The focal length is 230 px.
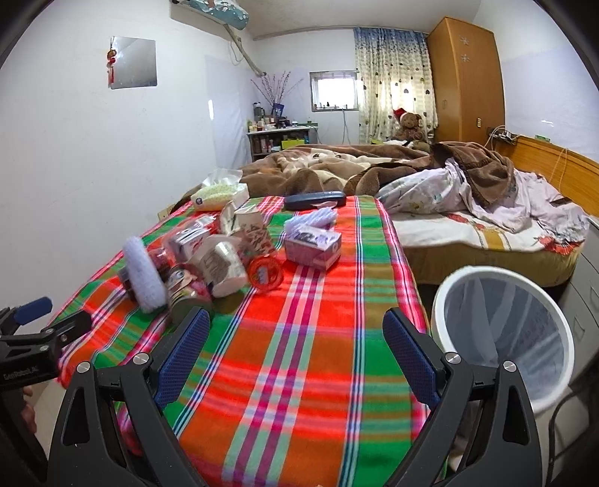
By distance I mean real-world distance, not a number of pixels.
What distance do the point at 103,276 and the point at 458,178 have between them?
1.160 metres

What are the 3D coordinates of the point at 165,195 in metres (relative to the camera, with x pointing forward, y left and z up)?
(1.371, 0.872, 0.363)

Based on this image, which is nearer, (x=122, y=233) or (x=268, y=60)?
(x=122, y=233)

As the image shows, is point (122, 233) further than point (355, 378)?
Yes

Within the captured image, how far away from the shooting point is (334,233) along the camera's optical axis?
33.2 cm

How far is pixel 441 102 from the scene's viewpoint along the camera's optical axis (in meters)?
1.684

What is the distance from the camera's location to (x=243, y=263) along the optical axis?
13.15 inches

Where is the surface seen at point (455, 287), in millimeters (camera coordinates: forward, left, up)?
(252, -218, -52)

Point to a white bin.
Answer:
(501, 330)

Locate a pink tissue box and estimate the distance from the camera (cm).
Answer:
(312, 247), 30.6 cm

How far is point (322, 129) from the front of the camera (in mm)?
2513

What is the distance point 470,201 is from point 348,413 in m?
0.928

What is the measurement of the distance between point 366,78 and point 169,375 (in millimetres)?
2885

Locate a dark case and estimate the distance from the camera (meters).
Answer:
[315, 200], 0.516 meters

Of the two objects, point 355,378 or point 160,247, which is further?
point 160,247

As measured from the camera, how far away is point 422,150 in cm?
205.9

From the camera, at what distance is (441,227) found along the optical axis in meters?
0.629

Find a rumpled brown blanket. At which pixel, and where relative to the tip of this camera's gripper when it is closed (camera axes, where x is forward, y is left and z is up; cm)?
(337, 165), offset (80.6, -18.5, 39.6)

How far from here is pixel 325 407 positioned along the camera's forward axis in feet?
0.504

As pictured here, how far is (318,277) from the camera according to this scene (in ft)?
1.010

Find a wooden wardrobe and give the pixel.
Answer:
[464, 78]

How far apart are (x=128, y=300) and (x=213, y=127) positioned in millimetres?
1926
